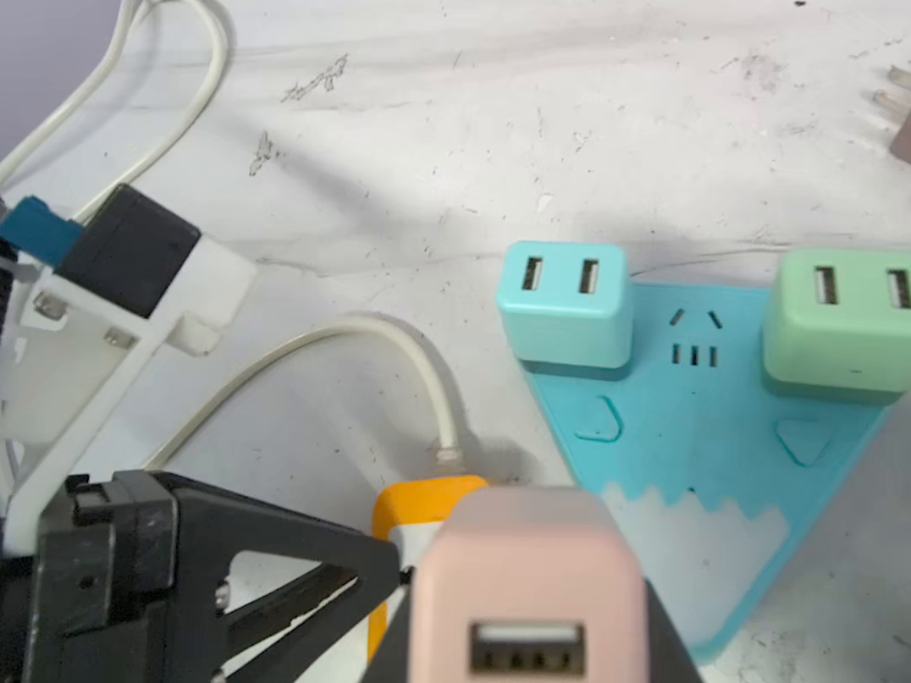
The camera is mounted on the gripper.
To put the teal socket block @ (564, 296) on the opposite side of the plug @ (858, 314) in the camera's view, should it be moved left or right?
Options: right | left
right
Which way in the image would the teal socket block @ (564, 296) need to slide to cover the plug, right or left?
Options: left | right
right
